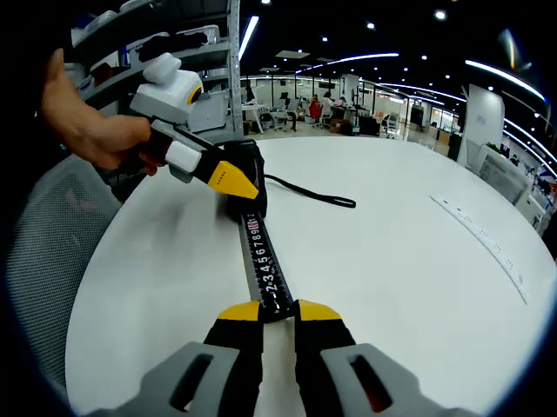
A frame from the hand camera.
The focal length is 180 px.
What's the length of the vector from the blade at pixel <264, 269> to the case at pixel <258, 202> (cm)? 8.4 centimetres
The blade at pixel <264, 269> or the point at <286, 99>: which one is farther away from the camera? The point at <286, 99>
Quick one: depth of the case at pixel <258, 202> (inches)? 7.9 inches
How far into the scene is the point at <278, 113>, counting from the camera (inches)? 164.8 inches
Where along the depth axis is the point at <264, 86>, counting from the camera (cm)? 502.3 centimetres
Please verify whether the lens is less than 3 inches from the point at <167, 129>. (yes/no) No
